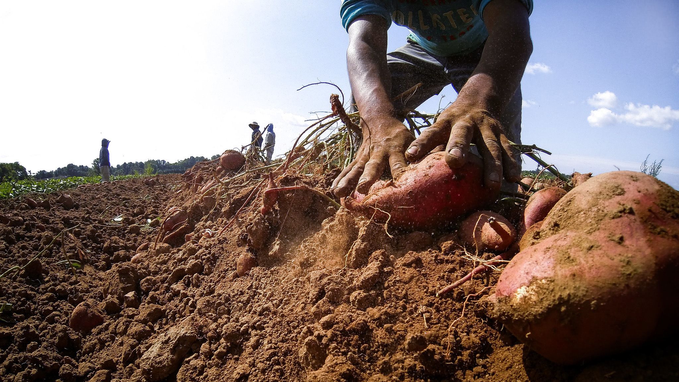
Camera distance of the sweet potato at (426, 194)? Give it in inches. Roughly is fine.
about 19 inches
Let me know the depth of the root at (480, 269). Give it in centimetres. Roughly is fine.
about 43 centimetres
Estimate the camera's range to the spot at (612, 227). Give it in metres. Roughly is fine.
about 0.35 metres
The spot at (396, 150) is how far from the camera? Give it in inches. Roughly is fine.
about 22 inches
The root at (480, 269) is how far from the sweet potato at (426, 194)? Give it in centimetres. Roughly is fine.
about 10 centimetres
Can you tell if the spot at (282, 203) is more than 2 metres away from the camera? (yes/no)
no
